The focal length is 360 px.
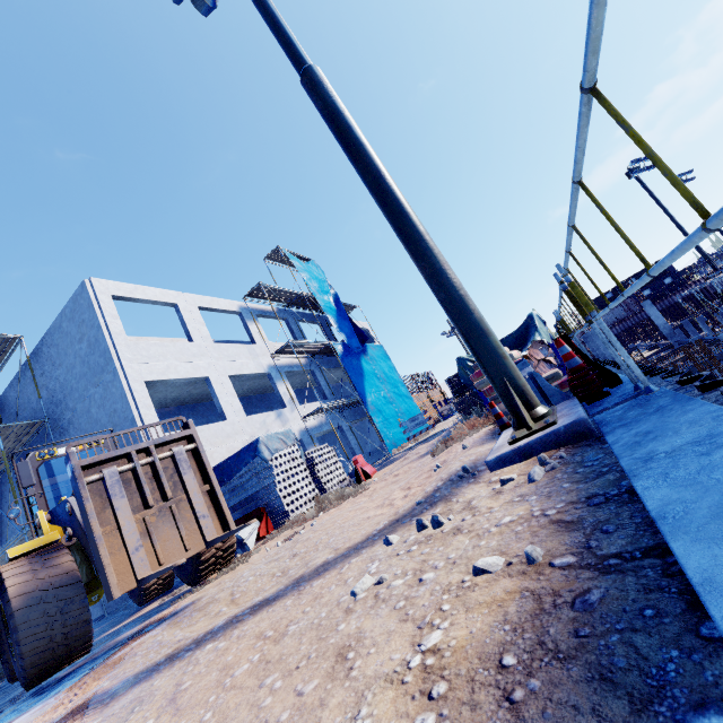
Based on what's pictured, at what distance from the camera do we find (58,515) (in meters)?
6.75

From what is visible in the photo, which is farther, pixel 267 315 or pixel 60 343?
pixel 267 315

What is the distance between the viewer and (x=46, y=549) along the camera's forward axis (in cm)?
619

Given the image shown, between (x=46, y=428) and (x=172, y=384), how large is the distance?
4.88m

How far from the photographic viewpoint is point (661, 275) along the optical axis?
179 ft

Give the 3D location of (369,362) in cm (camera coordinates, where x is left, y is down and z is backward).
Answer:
(-62, 4, -2631)

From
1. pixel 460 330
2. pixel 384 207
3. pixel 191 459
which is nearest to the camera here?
pixel 460 330

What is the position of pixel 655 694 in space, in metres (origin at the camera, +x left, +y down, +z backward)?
(-0.65, 0.73, -0.79)

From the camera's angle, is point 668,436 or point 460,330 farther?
point 460,330

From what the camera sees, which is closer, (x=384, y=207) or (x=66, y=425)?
(x=384, y=207)

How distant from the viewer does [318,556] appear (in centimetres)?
423

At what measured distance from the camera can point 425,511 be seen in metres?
3.46

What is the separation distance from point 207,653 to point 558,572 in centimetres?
276

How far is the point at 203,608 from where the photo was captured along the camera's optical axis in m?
4.90

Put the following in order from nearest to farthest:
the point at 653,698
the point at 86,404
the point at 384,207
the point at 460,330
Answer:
the point at 653,698, the point at 460,330, the point at 384,207, the point at 86,404

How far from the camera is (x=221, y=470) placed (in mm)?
11383

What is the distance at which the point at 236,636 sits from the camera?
2785mm

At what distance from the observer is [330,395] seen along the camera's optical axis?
2317 cm

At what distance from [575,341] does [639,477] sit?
6345 millimetres

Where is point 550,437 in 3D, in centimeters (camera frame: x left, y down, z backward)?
(-168, 68, -321)

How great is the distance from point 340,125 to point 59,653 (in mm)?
8732

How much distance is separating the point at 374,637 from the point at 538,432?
8.08 feet

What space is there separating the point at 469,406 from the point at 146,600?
11.5m
